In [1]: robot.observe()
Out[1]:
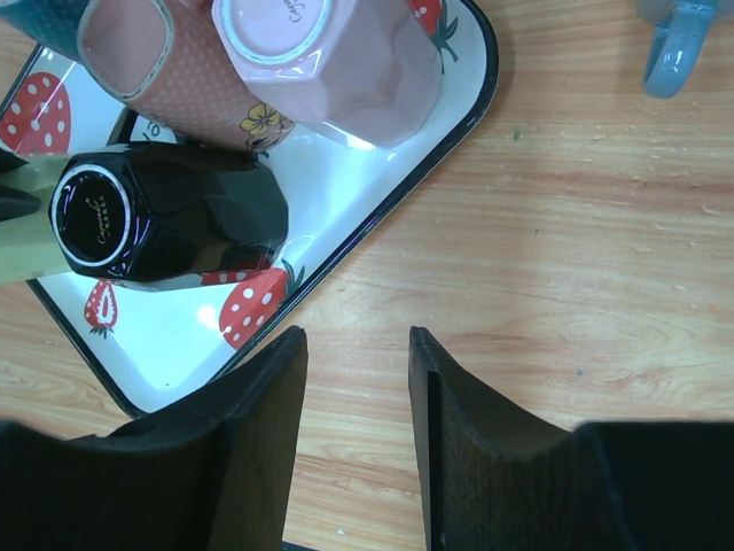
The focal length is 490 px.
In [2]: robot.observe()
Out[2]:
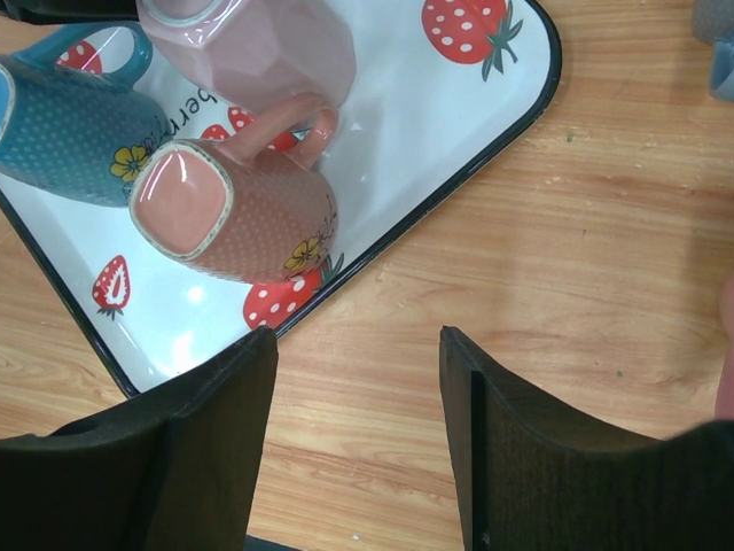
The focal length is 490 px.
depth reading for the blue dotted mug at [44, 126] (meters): 0.259
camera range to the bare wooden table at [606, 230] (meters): 0.273
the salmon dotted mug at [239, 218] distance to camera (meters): 0.222
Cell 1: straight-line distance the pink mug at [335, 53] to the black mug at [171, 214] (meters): 0.108
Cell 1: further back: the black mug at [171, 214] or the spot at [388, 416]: spot at [388, 416]
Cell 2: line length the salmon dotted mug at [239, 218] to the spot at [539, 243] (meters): 0.168
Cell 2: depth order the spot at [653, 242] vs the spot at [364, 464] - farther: spot at [364, 464]
